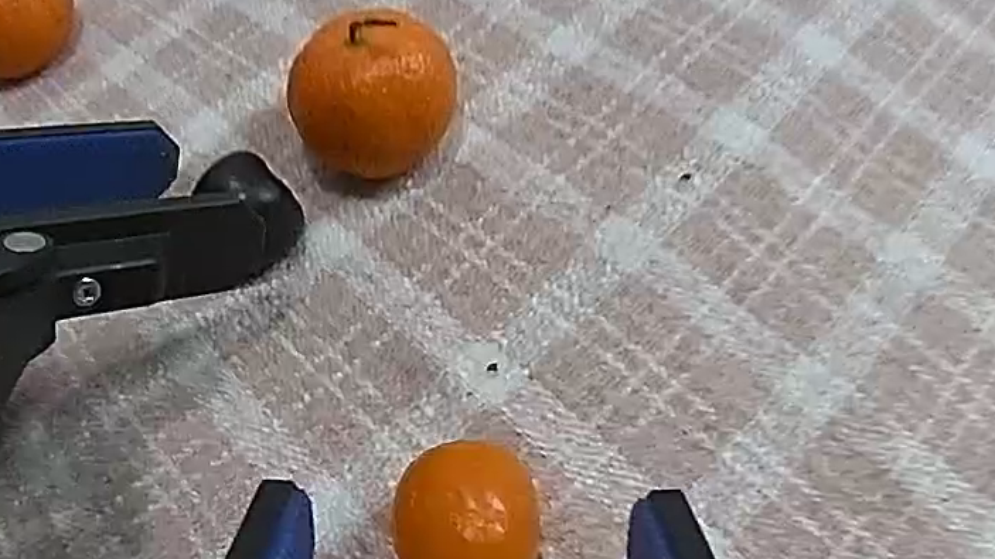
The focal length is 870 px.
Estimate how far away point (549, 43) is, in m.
0.210
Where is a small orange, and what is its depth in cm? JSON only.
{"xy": [466, 515], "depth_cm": 13.0}
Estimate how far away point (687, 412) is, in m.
0.154
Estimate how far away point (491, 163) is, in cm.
19.1
